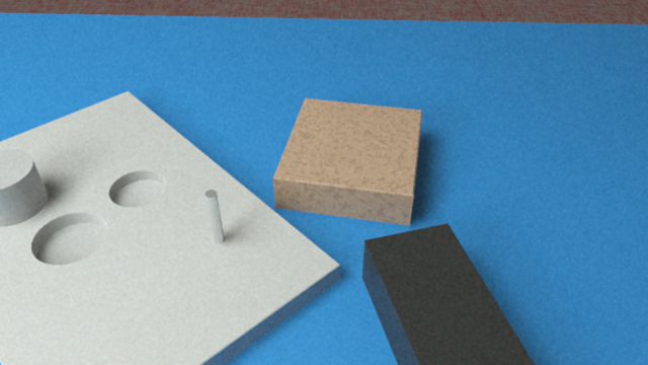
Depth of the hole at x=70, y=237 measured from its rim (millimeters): 8 millimetres
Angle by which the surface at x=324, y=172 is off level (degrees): 0°
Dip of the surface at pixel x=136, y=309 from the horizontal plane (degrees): 0°
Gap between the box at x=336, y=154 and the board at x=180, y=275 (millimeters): 8 millimetres
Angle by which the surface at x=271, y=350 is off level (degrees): 0°
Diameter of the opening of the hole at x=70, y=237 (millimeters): 36 millimetres
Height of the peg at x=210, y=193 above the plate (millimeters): 31 millimetres
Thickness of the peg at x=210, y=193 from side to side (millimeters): 5 millimetres
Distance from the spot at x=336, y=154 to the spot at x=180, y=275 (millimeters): 106 millimetres
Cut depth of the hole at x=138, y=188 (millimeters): 7 millimetres
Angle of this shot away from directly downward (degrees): 49°
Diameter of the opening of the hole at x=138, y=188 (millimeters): 31 millimetres
